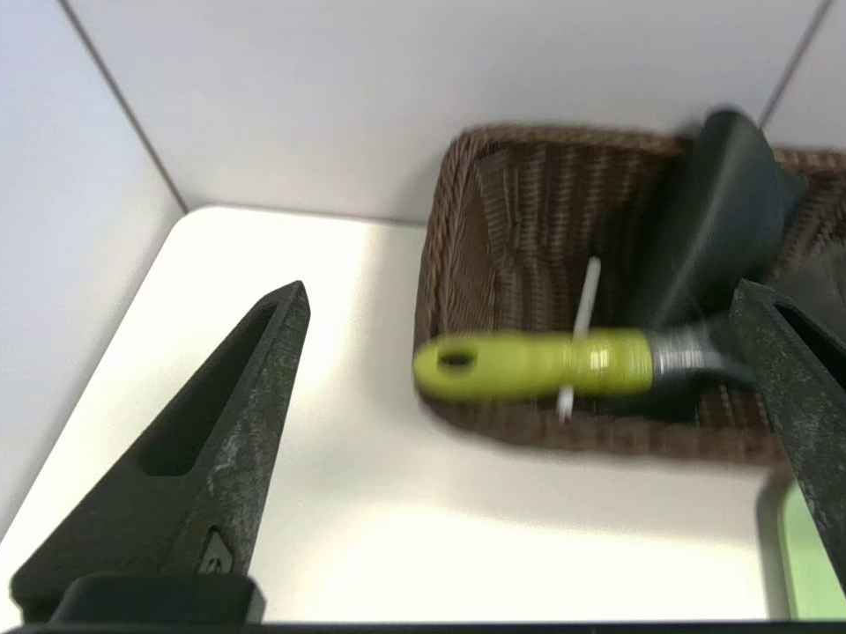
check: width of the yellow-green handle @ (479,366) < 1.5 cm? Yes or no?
no
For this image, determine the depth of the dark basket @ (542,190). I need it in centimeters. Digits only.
36.8
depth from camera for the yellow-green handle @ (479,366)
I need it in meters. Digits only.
0.243
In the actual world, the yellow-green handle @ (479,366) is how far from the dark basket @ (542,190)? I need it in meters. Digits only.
0.167
